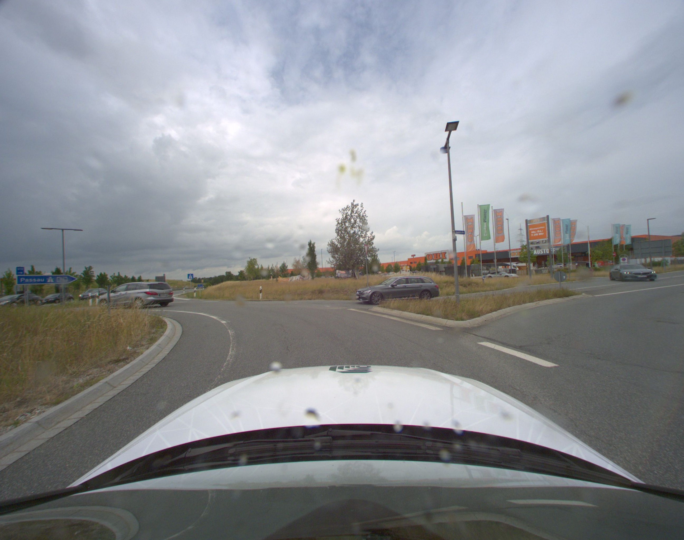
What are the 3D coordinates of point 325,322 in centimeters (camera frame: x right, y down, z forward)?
(-68, 173, 832)

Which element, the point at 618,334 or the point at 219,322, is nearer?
the point at 618,334

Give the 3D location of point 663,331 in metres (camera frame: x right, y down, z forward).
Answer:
(7.49, 1.47, 6.04)

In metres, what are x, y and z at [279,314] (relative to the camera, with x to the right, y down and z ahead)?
(-2.67, 1.83, 10.18)

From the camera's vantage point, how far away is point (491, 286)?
24476 millimetres

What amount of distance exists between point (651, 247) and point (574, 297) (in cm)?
4245

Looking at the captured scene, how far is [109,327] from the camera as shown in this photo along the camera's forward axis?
6491 mm

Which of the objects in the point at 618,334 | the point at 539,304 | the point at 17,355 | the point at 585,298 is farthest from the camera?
the point at 585,298

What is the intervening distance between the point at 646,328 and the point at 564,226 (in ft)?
166

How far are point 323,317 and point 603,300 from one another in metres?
12.6

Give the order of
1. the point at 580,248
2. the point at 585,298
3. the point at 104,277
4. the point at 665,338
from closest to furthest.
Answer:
the point at 665,338
the point at 585,298
the point at 104,277
the point at 580,248

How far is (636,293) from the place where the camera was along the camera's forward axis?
13.6 meters

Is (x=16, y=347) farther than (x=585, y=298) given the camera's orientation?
No

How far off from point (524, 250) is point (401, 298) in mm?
43890

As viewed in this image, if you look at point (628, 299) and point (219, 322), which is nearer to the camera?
point (219, 322)

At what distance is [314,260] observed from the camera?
4072 centimetres

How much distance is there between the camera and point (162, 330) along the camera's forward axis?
23.5ft

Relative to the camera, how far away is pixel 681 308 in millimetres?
9139

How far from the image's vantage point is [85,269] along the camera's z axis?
6252cm

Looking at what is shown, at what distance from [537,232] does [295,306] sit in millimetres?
30446

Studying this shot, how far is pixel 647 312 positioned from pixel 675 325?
7.88 feet

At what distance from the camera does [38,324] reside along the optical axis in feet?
22.1

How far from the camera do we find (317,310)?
36.8 feet
